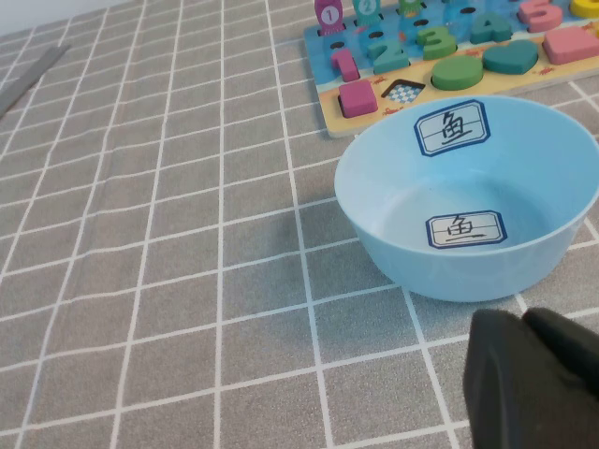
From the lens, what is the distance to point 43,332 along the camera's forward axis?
320mm

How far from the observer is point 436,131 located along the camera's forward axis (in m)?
0.320

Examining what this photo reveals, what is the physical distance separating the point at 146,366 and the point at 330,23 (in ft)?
1.148

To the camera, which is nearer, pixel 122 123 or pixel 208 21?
pixel 122 123

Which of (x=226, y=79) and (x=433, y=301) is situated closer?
(x=433, y=301)

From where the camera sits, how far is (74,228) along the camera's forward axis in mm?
387

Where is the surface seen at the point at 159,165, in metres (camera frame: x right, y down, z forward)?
(-0.105, -0.049, 0.423)

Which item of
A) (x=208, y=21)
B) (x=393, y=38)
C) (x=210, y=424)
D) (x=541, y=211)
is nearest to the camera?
(x=210, y=424)

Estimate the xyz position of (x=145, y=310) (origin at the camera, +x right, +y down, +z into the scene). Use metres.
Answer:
(-0.086, 0.044, 0.314)

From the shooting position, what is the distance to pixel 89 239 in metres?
0.374

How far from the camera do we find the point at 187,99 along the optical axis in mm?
492

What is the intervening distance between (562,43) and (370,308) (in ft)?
0.823

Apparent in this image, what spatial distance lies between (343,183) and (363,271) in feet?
0.156

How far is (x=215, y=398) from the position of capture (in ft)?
0.859

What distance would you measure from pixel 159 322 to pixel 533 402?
25.5 cm

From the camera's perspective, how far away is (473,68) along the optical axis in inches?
15.69

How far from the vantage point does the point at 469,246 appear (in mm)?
293

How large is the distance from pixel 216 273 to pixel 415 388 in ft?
0.435

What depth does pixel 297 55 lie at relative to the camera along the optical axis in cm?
50.5

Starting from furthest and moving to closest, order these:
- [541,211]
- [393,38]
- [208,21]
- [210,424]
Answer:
1. [208,21]
2. [393,38]
3. [541,211]
4. [210,424]

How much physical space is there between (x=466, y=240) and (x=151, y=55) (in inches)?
16.50

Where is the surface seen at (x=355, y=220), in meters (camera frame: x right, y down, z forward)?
(0.025, -0.005, 0.265)

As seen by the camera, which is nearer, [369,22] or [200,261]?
[200,261]
